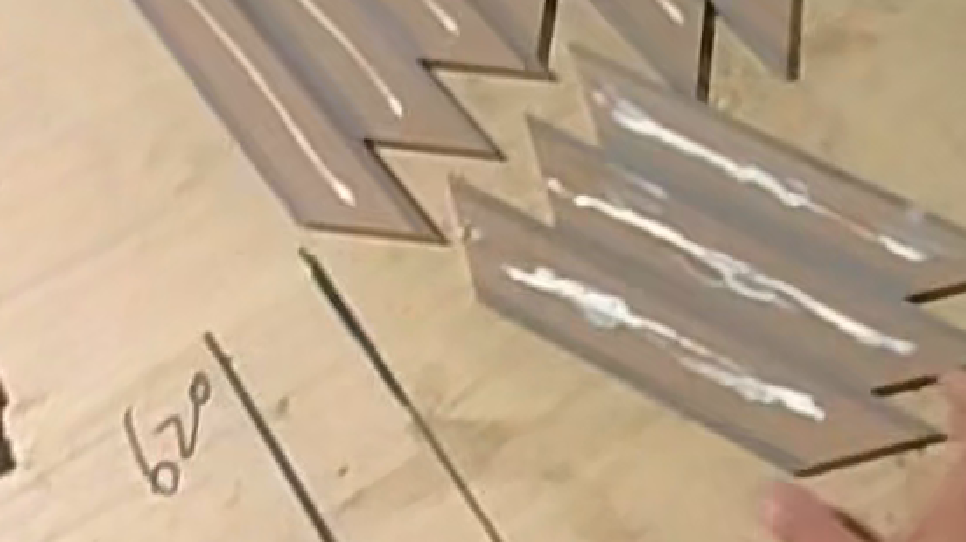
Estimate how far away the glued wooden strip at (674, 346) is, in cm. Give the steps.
Edge pixels: (452, 196), (925, 446)
Physical size ~ 22.1 cm
Size in the image = sqrt((925 - 452)**2 + (446 - 196)**2) = 535 px
Focal length ~ 1320 px
Distance = focal length * physical size / size in the image = 1320 * 22.1 / 535 = 54.5 cm
